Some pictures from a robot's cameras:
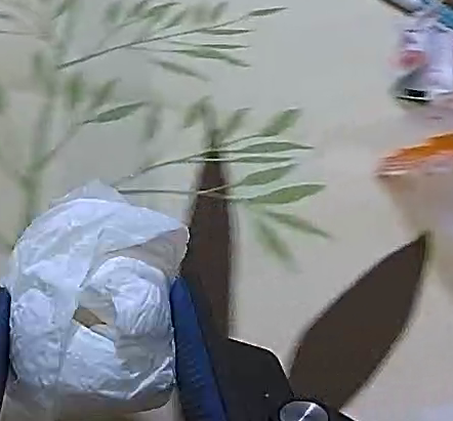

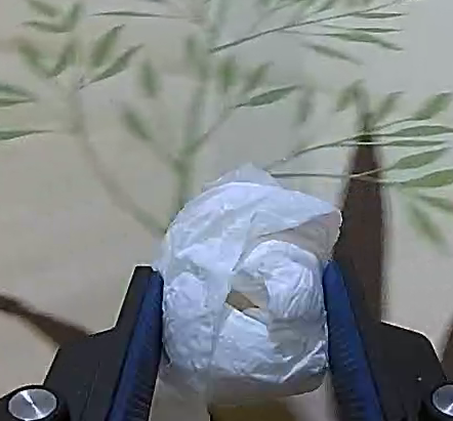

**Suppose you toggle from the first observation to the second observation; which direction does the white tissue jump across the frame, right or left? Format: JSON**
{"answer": "right"}

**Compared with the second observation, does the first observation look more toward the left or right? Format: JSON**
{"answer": "right"}

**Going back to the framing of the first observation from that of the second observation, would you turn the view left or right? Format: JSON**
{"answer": "right"}

